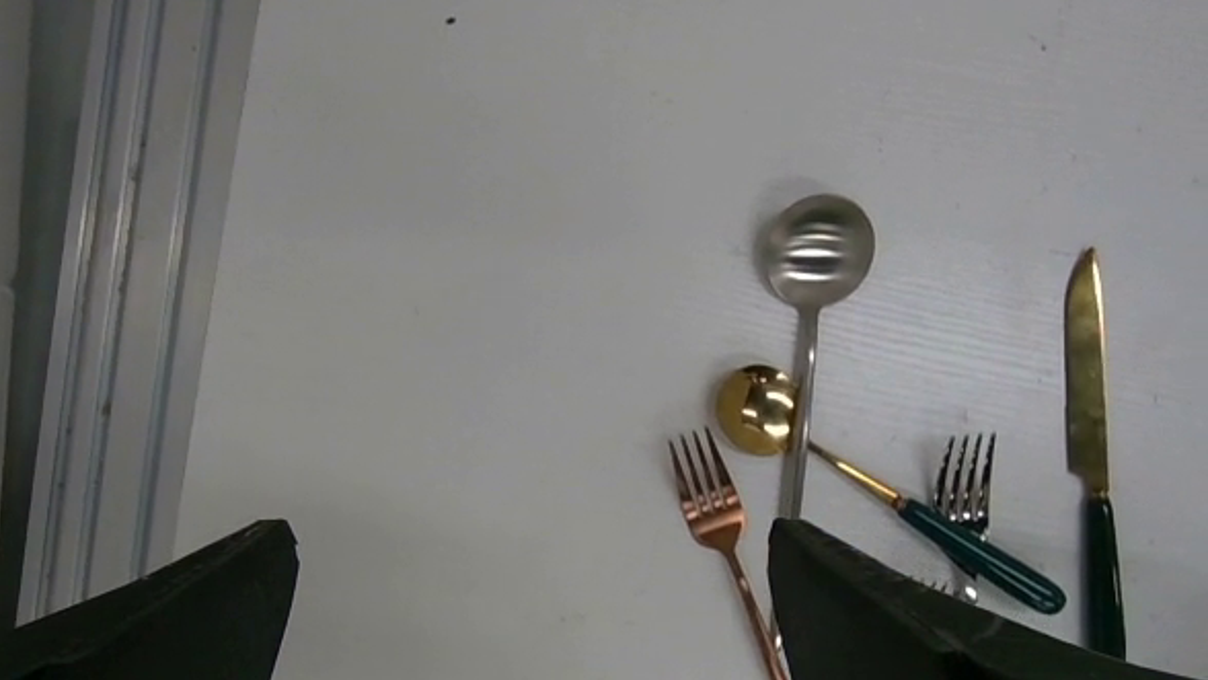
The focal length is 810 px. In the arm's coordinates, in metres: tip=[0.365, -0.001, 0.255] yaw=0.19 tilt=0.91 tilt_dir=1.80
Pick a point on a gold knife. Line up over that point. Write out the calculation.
Gold knife: pixel (1087, 346)
Where the gripper would land: (569, 490)
Error right in the image ≈ 0.242 m
Error up in the image ≈ 0.065 m
Image right, in the arm's axes = (cos(yaw), sin(yaw)) = (cos(0.19), sin(0.19)) = (0.982, 0.189)
Image up, in the arm's axes = (-sin(yaw), cos(yaw)) = (-0.189, 0.982)
Move = error right · image right + error up · image up = 0.242 · (0.982, 0.189) + 0.065 · (-0.189, 0.982) = (0.225, 0.110) m
Target = tip + move = (0.365, -0.001) + (0.225, 0.110) = (0.590, 0.109) m
Distance to move = √(0.225² + 0.110²) = 0.250 m
Lined up to begin with (within 0.02 m)? 0.250 ≥ 0.02, so no
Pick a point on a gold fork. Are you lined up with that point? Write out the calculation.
Gold fork: pixel (707, 498)
Where the gripper would land: (569, 490)
Error right in the image ≈ 0.065 m
Error up in the image ≈ -0.004 m
Image right, in the arm's axes = (cos(yaw), sin(yaw)) = (cos(0.19), sin(0.19)) = (0.982, 0.189)
Image up, in the arm's axes = (-sin(yaw), cos(yaw)) = (-0.189, 0.982)
Move = error right · image right + error up · image up = 0.065 · (0.982, 0.189) + (-0.004) · (-0.189, 0.982) = (0.065, 0.008) m
Target = tip + move = (0.365, -0.001) + (0.065, 0.008) = (0.430, 0.007) m
Distance to move = √(0.065² + 0.008²) = 0.065 m
Lined up (within 0.02 m)? 0.065 ≥ 0.02, so no
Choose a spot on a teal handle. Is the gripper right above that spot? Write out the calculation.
Teal handle: pixel (976, 555)
Where the gripper would land: (569, 490)
Error right in the image ≈ 0.186 m
Error up in the image ≈ -0.032 m
Image right, in the arm's axes = (cos(yaw), sin(yaw)) = (cos(0.19), sin(0.19)) = (0.982, 0.189)
Image up, in the arm's axes = (-sin(yaw), cos(yaw)) = (-0.189, 0.982)
Move = error right · image right + error up · image up = 0.186 · (0.982, 0.189) + (-0.032) · (-0.189, 0.982) = (0.189, 0.004) m
Target = tip + move = (0.365, -0.001) + (0.189, 0.004) = (0.554, 0.003) m
Distance to move = √(0.189² + 0.004²) = 0.189 m
Lined up (within 0.02 m)? 0.189 ≥ 0.02, so no
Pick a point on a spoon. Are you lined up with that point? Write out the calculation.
Spoon: pixel (818, 251)
Where the gripper would land: (569, 490)
Error right in the image ≈ 0.113 m
Error up in the image ≈ 0.106 m
Image right, in the arm's axes = (cos(yaw), sin(yaw)) = (cos(0.19), sin(0.19)) = (0.982, 0.189)
Image up, in the arm's axes = (-sin(yaw), cos(yaw)) = (-0.189, 0.982)
Move = error right · image right + error up · image up = 0.113 · (0.982, 0.189) + 0.106 · (-0.189, 0.982) = (0.091, 0.125) m
Target = tip + move = (0.365, -0.001) + (0.091, 0.125) = (0.456, 0.124) m
Distance to move = √(0.091² + 0.125²) = 0.155 m
Lined up (within 0.02 m)? 0.155 ≥ 0.02, so no
